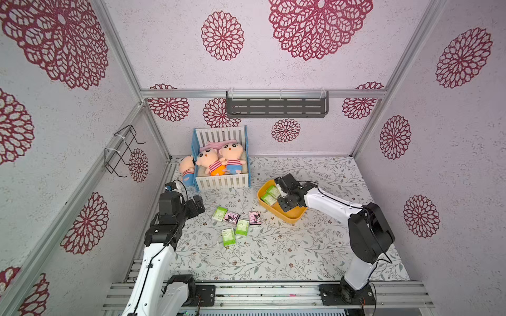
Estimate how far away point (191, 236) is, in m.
0.91
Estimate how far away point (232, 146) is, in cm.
104.2
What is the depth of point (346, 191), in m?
1.08
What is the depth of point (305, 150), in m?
1.28
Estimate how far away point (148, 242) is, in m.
0.51
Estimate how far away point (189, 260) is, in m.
0.84
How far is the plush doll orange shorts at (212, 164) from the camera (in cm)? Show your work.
Physical size ≈ 11.0 cm
Edges: (204, 171), (219, 157)
Apparent size = sqrt((219 - 204)^2 + (171 - 157)^2) = 21 px
Focal length ≈ 200 px
Distance = focal length * physical size / apparent size = 200 * 11.0 / 21 = 104.8 cm
